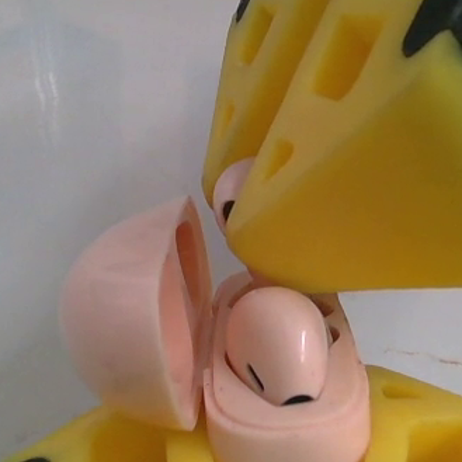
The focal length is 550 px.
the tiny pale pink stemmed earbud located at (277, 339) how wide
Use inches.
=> 0.5 inches
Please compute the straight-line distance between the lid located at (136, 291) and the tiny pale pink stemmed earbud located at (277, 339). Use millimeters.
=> 17 millimeters
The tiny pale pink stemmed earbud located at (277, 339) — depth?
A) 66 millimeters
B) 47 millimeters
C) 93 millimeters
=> A) 66 millimeters
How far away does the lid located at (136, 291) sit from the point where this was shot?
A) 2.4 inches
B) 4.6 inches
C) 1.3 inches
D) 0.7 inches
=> A) 2.4 inches
